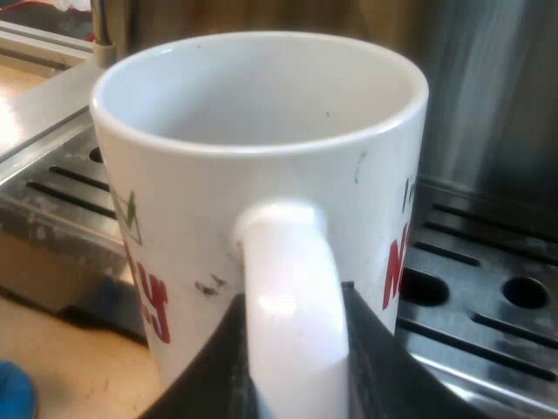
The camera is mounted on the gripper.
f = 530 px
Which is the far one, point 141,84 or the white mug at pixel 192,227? point 141,84
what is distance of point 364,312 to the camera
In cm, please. 9 centimetres
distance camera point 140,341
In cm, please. 27 centimetres
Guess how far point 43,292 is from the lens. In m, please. 0.26 metres
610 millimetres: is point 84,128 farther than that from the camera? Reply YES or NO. NO
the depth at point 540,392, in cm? 19 centimetres
